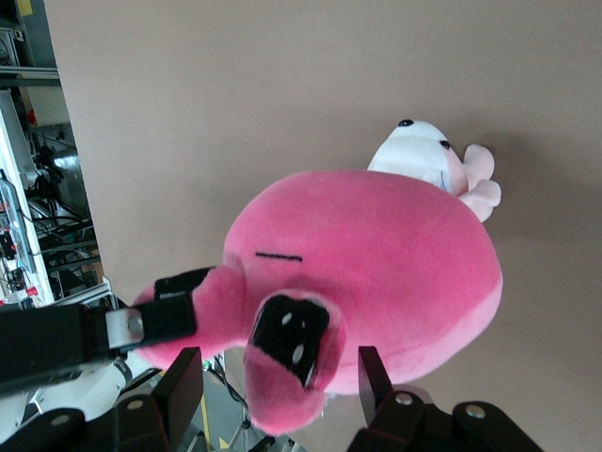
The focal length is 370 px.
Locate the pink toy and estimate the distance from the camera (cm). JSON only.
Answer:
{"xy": [376, 272], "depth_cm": 18.2}

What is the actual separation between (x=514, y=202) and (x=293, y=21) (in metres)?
0.416

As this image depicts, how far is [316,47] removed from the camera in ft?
1.797

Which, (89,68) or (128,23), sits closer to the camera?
(128,23)

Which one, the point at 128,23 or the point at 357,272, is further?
the point at 128,23

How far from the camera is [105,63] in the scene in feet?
3.217

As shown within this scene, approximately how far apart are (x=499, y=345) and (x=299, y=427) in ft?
1.467

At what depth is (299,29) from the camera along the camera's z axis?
0.558 m

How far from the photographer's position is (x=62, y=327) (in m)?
0.153

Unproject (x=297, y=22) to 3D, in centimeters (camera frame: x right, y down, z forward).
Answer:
(-0.9, -31.6, 55.7)

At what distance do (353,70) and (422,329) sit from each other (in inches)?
17.30

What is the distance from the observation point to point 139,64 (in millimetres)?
875

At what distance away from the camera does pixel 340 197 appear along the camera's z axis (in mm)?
206

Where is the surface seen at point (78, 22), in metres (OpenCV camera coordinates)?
(-0.633, -0.578, 1.015)

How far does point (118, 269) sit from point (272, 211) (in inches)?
52.91

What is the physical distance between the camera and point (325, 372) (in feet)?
0.497

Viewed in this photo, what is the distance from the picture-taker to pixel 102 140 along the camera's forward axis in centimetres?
113.6

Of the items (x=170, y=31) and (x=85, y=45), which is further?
(x=85, y=45)
